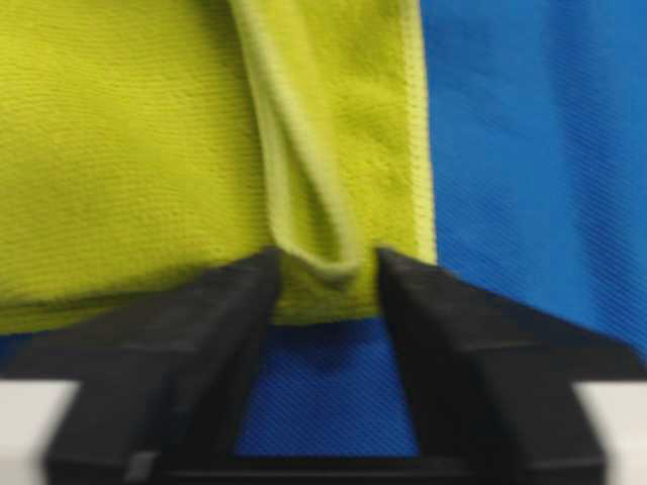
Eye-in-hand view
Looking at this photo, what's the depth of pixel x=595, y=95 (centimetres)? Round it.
18 centimetres.
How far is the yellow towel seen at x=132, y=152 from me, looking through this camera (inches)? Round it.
7 inches.
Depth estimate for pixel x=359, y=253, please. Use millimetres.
171 millimetres.
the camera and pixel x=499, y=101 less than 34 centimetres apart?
Yep.
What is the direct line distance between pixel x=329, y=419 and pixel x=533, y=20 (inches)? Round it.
5 inches.
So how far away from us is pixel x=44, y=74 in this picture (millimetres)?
180 millimetres.
